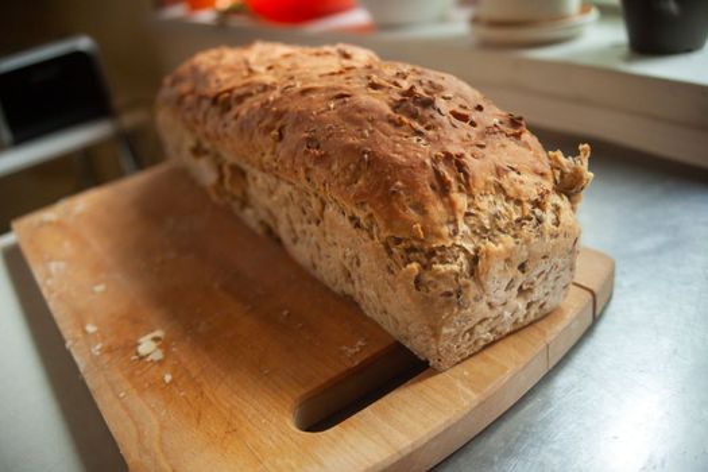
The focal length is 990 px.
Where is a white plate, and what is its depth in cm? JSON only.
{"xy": [534, 30], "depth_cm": 107.3}
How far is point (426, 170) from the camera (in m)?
0.718
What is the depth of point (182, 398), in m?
0.752
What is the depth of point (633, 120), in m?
1.017
